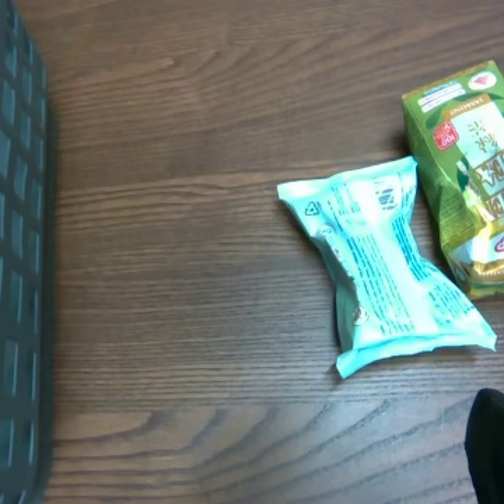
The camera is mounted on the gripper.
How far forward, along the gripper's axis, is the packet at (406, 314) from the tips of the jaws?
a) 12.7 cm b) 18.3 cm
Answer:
a)
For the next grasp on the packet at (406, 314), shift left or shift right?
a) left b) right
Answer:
b)
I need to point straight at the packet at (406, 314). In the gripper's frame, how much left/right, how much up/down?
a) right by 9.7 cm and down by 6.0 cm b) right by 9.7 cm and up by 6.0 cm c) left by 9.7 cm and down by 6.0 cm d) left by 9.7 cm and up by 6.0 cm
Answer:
a)
